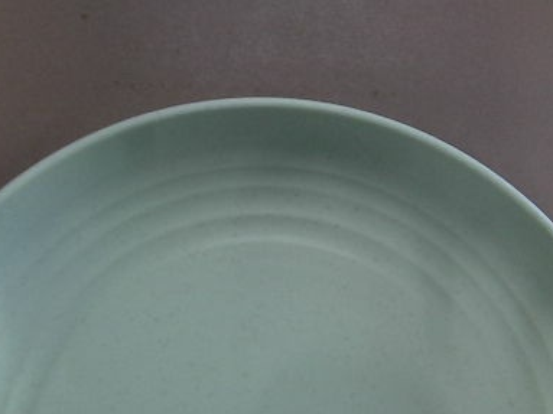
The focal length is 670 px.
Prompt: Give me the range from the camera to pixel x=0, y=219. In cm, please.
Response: 19.0

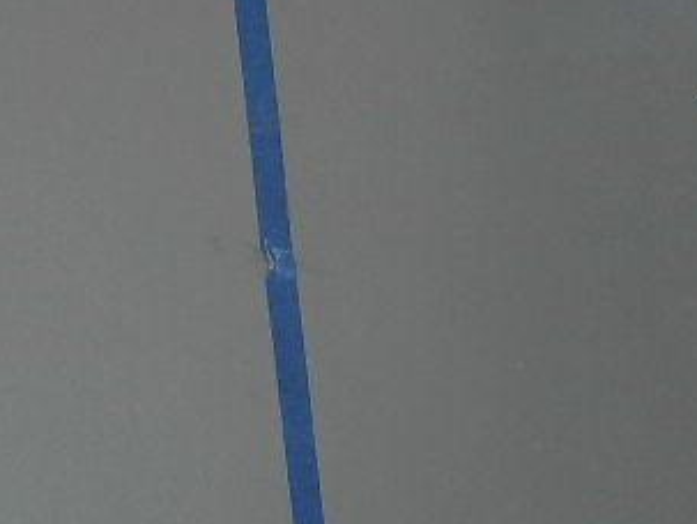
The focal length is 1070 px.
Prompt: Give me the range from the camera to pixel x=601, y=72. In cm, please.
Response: 35.0

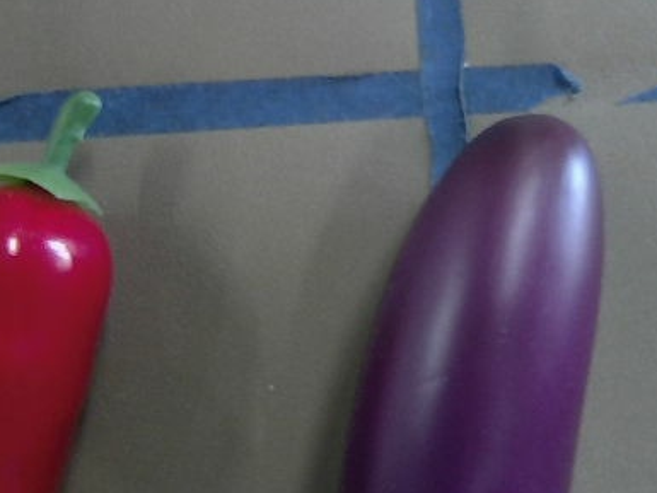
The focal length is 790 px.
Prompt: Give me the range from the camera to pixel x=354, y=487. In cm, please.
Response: 14.8

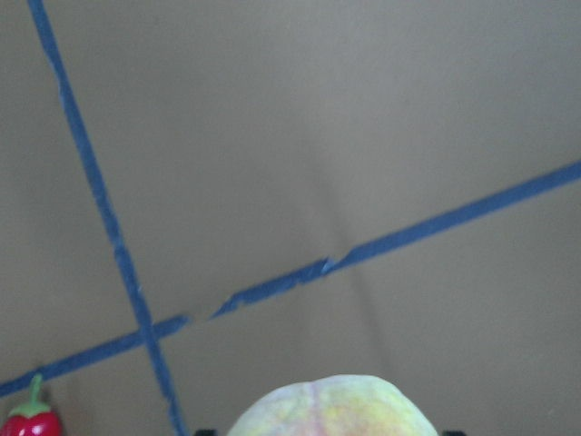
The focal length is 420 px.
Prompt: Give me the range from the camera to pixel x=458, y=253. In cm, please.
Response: 25.3

